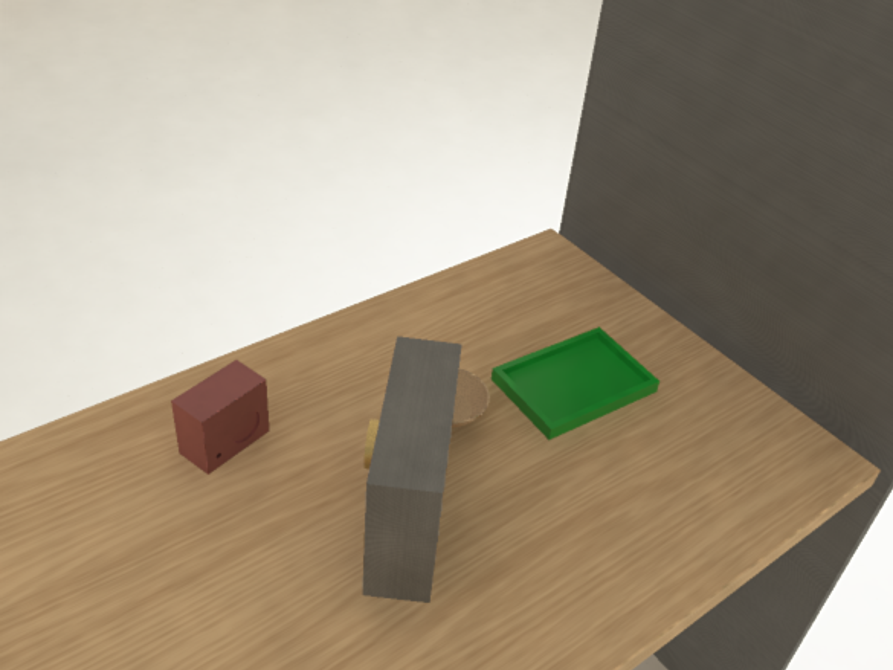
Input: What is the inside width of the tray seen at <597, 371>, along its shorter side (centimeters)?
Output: 10 cm
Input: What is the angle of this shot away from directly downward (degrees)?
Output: 50 degrees
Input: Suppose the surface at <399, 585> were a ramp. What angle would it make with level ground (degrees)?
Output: 90 degrees
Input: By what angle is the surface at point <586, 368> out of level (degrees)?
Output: 0 degrees
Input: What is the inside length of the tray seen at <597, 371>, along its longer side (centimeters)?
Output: 15 cm
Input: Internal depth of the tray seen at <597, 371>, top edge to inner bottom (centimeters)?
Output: 1 cm
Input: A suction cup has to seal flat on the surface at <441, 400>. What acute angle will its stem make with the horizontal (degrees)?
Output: 90 degrees
